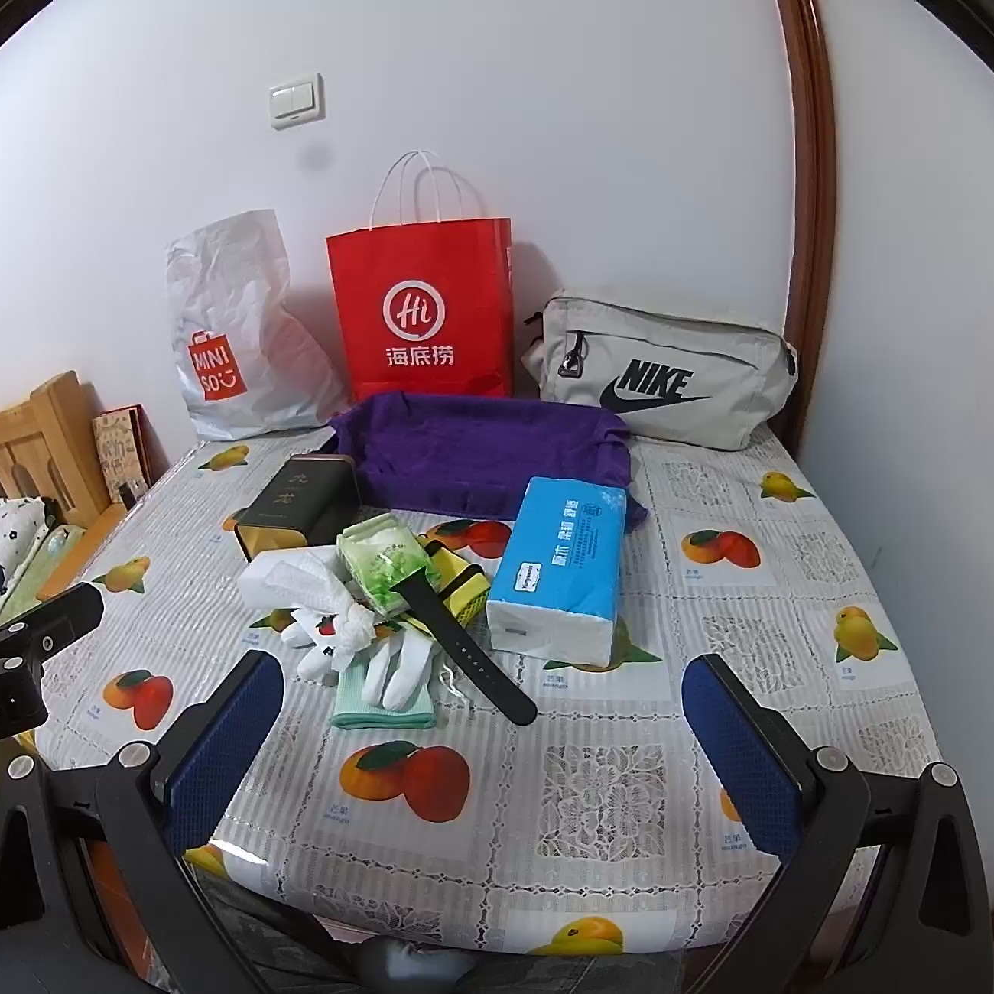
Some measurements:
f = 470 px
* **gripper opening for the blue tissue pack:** 8 cm
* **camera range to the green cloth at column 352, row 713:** 29 cm
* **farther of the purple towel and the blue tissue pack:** The purple towel
